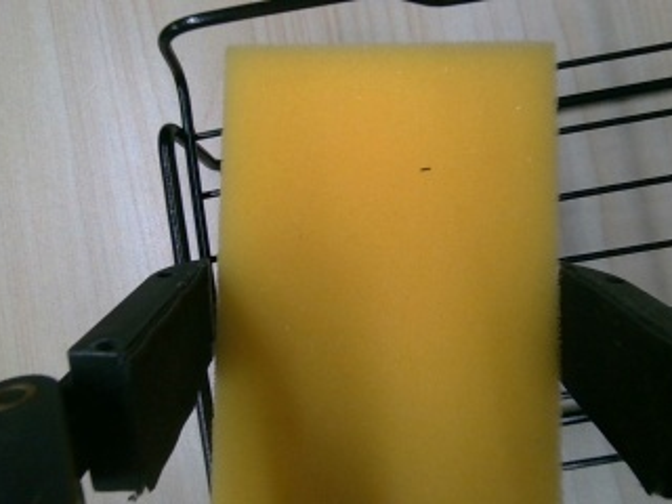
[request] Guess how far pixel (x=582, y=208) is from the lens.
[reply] 159 millimeters from the camera.
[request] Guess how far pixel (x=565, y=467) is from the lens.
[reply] 153 millimeters from the camera.
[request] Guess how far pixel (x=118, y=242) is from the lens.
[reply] 166 millimeters from the camera.
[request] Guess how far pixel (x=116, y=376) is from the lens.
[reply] 61 millimeters from the camera.
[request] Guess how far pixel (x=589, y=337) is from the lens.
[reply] 81 millimeters from the camera.
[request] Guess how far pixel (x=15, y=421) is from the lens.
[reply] 56 millimeters from the camera.
